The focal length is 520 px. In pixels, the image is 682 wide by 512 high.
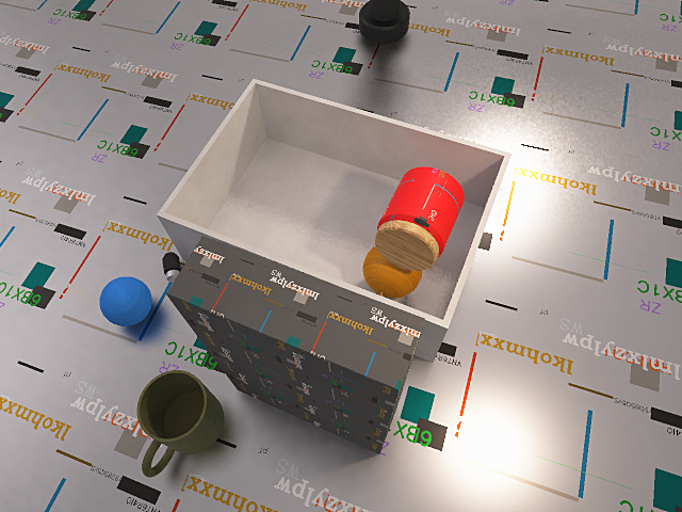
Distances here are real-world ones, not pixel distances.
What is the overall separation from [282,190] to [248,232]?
0.089 meters

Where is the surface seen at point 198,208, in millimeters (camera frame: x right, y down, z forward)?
(-202, -67, 724)

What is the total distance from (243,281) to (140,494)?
0.361 metres

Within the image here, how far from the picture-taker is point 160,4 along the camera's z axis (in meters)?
1.040

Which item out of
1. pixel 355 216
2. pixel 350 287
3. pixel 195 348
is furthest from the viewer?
pixel 355 216

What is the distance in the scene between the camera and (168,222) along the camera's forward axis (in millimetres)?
647

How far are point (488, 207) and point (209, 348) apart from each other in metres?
0.367

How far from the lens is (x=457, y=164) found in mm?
725

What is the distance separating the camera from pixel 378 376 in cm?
36.6

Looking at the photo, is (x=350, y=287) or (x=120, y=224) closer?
(x=350, y=287)

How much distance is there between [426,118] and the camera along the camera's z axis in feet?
2.855

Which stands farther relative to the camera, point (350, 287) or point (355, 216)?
point (355, 216)

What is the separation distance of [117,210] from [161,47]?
0.376m

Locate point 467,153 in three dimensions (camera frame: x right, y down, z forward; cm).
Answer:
(16.7, -13.6, 69.9)

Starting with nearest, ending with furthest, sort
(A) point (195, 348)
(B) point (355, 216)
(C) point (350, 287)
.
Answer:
1. (C) point (350, 287)
2. (A) point (195, 348)
3. (B) point (355, 216)

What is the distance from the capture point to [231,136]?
741 mm

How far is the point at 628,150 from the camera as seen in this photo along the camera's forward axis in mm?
828

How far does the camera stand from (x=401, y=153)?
29.59 inches

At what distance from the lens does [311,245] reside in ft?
2.470

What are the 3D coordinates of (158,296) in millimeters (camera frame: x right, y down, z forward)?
(-259, 57, 721)

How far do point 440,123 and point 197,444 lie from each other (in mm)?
611

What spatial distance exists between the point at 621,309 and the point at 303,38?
27.80 inches
